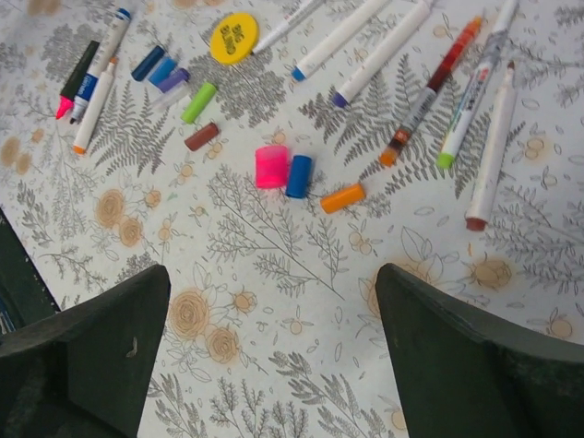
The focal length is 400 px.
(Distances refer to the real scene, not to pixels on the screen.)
**Question:** dist the spot at pixel 293,373 to the spot at pixel 231,354? Tell me briefly.
**Answer:** Just about 2.1 inches.

**Question:** For the log: distance between the spot at pixel 218,298 and the spot at pixel 124,262? Tell me briefly.
**Answer:** Roughly 4.5 inches in a straight line.

**Question:** What's the camera's distance to the spot at pixel 293,373? Tell me briefly.
**Answer:** Close to 11.1 inches.

**Question:** Is the spot at pixel 513,178 more than 5 inches from where the picture was taken? Reply YES or NO.
**Answer:** YES.

